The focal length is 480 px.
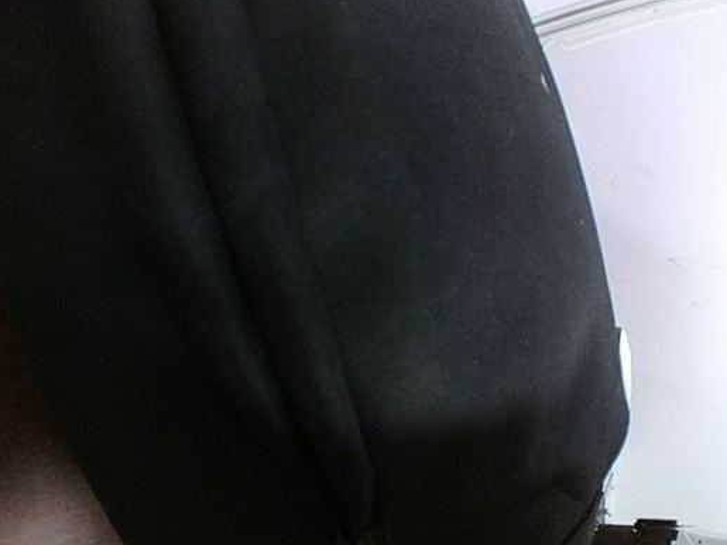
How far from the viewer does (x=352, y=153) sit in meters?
0.127

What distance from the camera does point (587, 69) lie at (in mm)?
673

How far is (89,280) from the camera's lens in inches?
3.92

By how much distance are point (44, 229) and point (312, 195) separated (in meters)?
0.069

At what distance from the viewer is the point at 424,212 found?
13.7 centimetres

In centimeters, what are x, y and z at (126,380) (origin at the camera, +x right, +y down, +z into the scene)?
(-5.7, 2.5, 10.2)

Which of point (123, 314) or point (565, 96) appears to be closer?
point (123, 314)

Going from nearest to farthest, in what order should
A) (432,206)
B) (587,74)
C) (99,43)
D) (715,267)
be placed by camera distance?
(99,43), (432,206), (715,267), (587,74)

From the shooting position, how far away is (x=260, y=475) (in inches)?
4.33

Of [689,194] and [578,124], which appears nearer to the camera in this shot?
[689,194]

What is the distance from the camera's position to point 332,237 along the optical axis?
124 millimetres

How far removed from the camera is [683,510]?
61.9cm

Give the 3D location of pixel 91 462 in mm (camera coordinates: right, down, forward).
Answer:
(-71, 49, 102)

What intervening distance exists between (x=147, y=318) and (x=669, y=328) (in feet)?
2.479

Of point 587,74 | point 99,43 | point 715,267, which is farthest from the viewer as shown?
point 587,74

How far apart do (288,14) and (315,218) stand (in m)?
0.058

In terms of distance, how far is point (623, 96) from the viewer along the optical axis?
646mm

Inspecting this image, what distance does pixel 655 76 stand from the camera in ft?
2.000

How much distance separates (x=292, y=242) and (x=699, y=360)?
0.747 metres

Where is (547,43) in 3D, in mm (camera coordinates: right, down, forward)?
(311, -392, 706)

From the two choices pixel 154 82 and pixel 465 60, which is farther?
pixel 465 60

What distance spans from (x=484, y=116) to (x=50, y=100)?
127 millimetres

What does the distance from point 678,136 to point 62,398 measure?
0.789m
